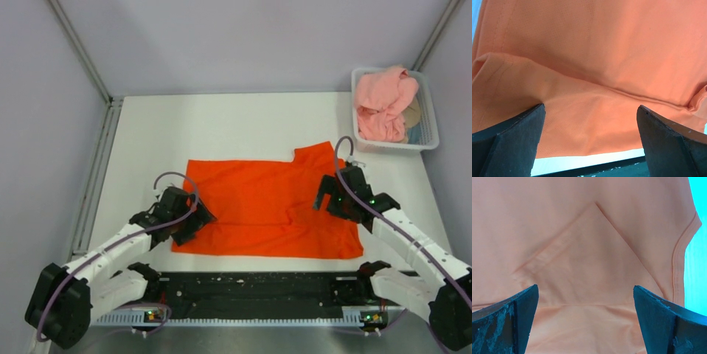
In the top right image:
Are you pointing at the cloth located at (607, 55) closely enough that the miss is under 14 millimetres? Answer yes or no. no
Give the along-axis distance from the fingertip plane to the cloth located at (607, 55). about 4.6 centimetres
